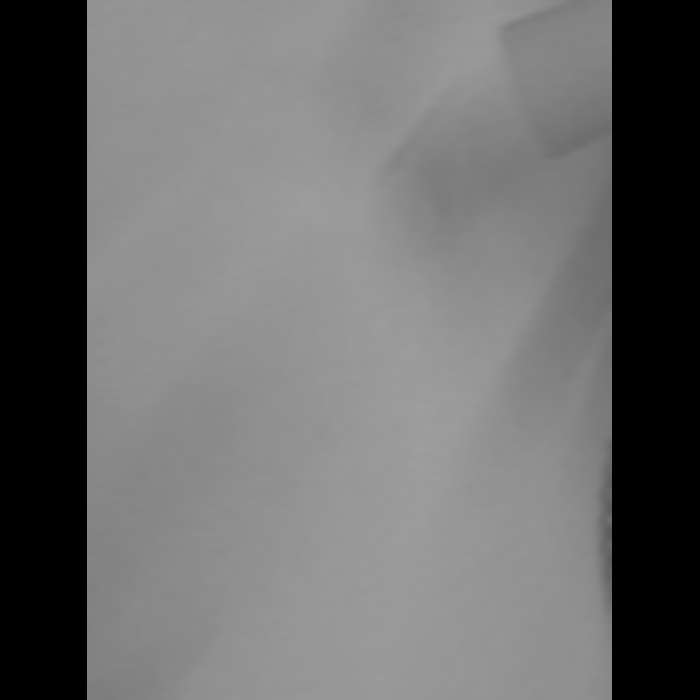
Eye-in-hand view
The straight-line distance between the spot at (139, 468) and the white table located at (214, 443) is 1.7 centimetres.
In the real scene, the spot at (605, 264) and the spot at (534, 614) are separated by 10.4 centimetres, point to point.
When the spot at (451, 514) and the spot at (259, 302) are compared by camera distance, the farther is the spot at (451, 514).
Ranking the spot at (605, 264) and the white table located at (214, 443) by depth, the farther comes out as the spot at (605, 264).
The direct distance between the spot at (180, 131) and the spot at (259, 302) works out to 3.7 centimetres.
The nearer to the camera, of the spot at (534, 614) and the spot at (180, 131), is the spot at (180, 131).
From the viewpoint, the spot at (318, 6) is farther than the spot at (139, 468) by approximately 4.2 centimetres.
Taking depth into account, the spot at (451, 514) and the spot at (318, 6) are 12.1 centimetres apart.
